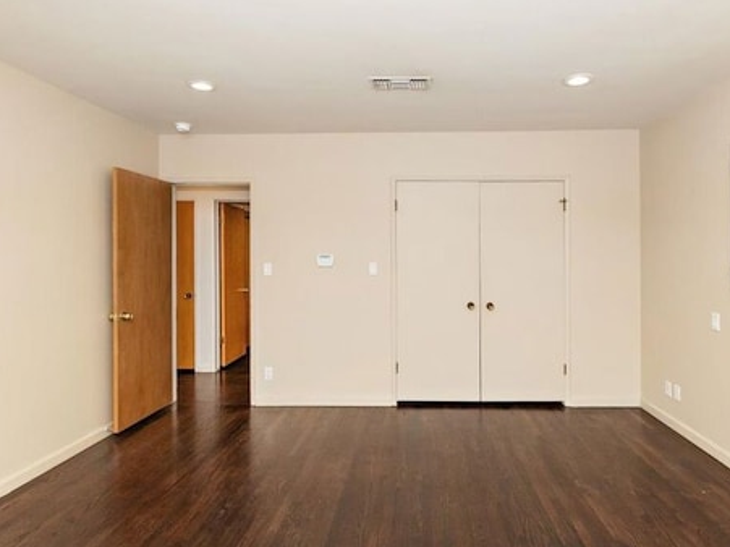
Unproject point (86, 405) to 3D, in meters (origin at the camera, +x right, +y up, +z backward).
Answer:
(-2.02, -0.96, -3.81)

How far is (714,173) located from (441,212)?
217 centimetres

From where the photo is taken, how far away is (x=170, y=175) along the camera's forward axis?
15.4 ft

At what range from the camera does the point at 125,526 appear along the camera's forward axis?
8.74 ft

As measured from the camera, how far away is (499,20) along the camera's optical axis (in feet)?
7.36

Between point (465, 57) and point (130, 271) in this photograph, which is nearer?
point (465, 57)

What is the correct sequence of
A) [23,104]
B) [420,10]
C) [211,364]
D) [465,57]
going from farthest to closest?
[211,364], [23,104], [465,57], [420,10]

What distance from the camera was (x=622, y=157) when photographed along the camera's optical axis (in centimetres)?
422

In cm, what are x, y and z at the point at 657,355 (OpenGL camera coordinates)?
(250, -69, -394)

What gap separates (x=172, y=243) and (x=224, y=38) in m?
2.63

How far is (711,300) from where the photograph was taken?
3.17 metres

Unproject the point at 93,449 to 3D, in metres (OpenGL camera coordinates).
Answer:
(-1.95, -1.27, -3.76)

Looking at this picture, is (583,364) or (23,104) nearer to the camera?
(23,104)

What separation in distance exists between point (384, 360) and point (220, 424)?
1476mm

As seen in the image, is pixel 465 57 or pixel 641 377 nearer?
pixel 465 57

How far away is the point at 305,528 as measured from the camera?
2.55 meters

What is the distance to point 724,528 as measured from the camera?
7.64 feet

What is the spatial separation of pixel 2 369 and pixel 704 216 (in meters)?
4.63

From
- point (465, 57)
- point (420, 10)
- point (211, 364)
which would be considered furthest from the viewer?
point (211, 364)

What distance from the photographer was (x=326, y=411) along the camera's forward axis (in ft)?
14.5

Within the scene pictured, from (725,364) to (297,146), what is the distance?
12.5ft

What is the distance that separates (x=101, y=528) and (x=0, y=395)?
1.05 metres

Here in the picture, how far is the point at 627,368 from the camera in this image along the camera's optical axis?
4274 mm
